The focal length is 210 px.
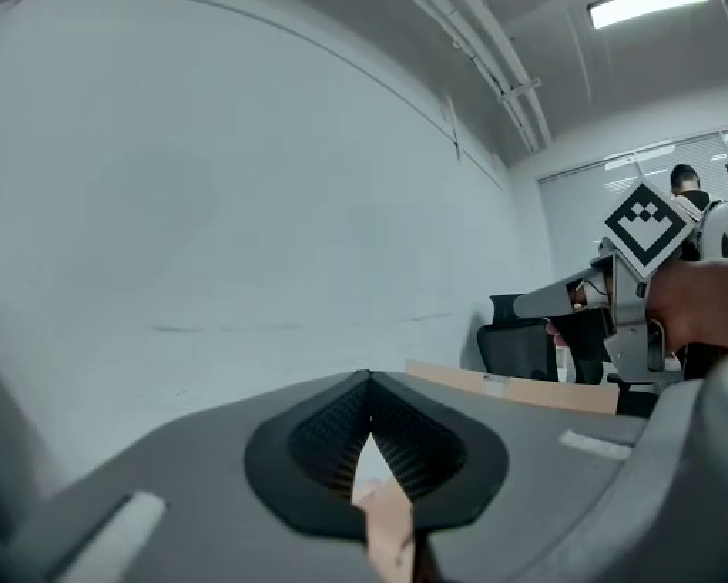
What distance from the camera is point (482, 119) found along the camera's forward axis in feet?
6.028

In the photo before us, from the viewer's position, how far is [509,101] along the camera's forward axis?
3.895 ft

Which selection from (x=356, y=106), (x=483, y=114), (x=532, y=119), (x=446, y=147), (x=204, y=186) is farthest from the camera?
(x=483, y=114)

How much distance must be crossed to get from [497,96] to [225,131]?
2.027m

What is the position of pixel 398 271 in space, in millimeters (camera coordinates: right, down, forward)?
(121, -70, 752)

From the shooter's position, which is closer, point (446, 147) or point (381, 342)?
point (381, 342)

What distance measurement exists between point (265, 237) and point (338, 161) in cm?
35.6

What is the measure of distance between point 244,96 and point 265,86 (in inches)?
3.62

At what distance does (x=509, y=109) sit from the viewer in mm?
1266

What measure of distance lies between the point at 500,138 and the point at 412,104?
2.096 metres

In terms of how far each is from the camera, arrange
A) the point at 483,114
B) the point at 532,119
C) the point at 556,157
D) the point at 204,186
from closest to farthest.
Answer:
the point at 204,186
the point at 532,119
the point at 556,157
the point at 483,114

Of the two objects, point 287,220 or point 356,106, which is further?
point 356,106

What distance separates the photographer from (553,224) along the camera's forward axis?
5.704ft

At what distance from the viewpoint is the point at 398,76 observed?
898mm

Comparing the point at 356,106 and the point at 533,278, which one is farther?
the point at 533,278

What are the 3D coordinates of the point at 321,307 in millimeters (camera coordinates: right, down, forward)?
(-114, 43, 569)

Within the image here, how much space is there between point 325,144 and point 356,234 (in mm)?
316

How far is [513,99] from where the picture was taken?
3.756 ft

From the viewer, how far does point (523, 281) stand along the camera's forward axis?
184.1 centimetres

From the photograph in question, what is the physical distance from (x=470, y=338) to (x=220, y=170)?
1.239 metres

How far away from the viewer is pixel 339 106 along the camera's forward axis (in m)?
0.628

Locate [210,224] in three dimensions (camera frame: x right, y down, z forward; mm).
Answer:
(-344, -142, 407)

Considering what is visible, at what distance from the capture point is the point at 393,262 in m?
0.744
